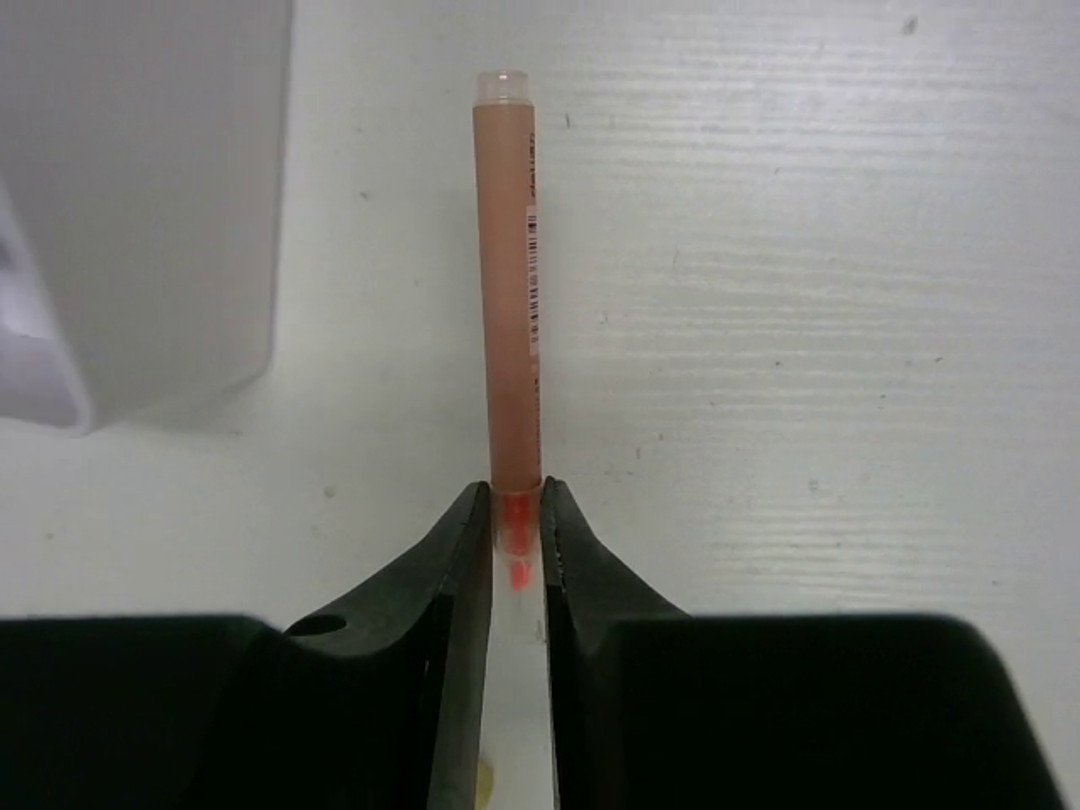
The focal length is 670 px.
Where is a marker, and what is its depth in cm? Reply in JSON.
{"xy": [503, 118], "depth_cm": 11.8}
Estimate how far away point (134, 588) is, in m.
0.22
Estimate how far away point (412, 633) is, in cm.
6.8
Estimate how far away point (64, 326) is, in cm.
11.8
